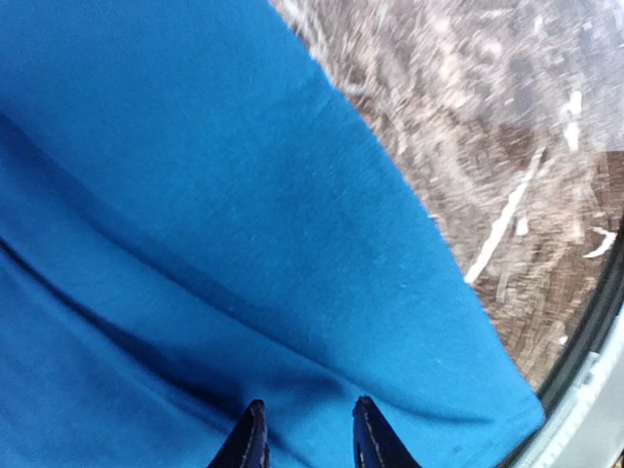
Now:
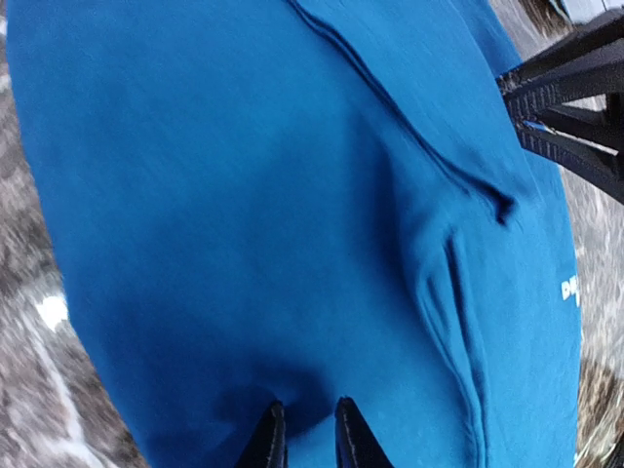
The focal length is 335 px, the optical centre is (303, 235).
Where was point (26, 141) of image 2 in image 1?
out of view
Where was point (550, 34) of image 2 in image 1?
out of view
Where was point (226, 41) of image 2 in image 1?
out of view
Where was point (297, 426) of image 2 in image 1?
on the gripper
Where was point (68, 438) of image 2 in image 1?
out of view
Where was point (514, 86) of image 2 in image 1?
moved
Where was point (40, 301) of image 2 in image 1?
out of view
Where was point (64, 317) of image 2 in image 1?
out of view
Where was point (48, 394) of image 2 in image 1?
out of view
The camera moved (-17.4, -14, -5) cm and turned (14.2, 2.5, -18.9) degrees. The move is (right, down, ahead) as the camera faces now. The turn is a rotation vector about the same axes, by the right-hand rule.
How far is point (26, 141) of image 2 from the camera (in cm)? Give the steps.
In image 1: out of view, so can't triangulate
Estimated depth ≈ 7.1 cm
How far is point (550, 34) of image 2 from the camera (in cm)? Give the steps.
In image 1: out of view, so can't triangulate
Estimated depth ≈ 17.6 cm
